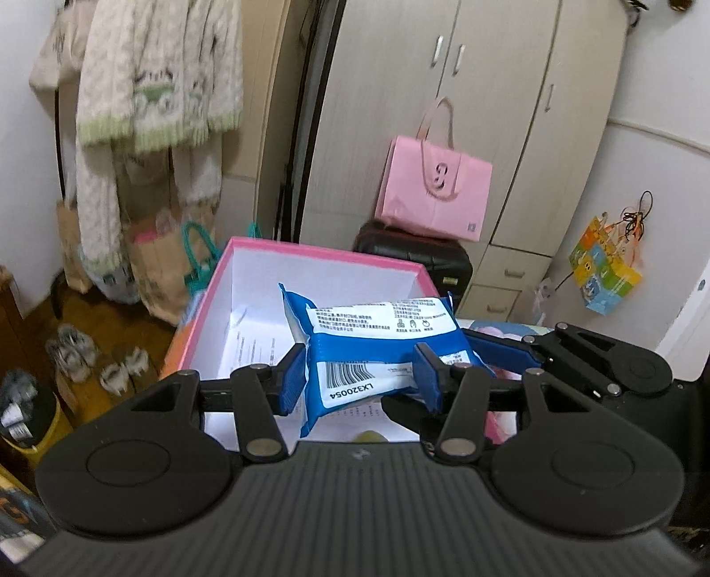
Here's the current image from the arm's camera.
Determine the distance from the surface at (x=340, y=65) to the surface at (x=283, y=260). 754 mm
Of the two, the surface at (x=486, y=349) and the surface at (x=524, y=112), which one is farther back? the surface at (x=524, y=112)
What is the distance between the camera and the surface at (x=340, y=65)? 807 mm
